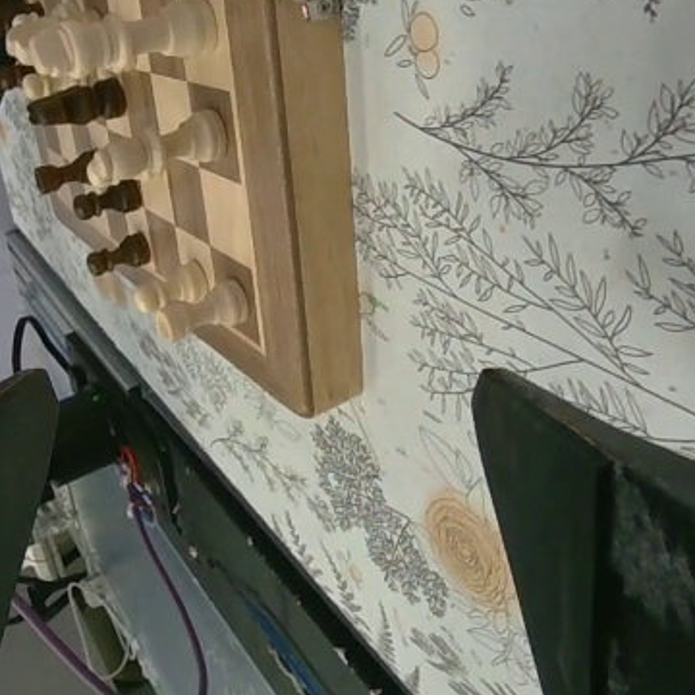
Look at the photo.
Question: Please say whether the floral cloth at (611, 20) lies to the right of the robot's hand.
Answer: Yep

Question: Along the approach axis only, how far from the fingertips to the floral cloth at (611, 20)? Answer in centimetres. A rough figure will do.
Answer: Approx. 5 centimetres

Question: Is the gap between the fingertips and the board at (263, 215) smaller than 7.7 centimetres?
Answer: Nope

